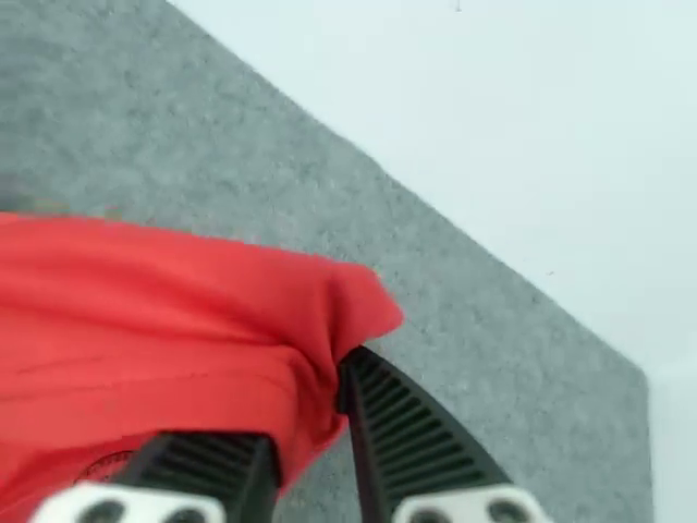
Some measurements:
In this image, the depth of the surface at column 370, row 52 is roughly 319 millimetres.
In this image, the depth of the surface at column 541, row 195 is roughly 373 millimetres.
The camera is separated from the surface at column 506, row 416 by 379 millimetres.
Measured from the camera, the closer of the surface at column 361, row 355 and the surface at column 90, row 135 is the surface at column 361, row 355.
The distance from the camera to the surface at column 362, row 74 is 333 millimetres.
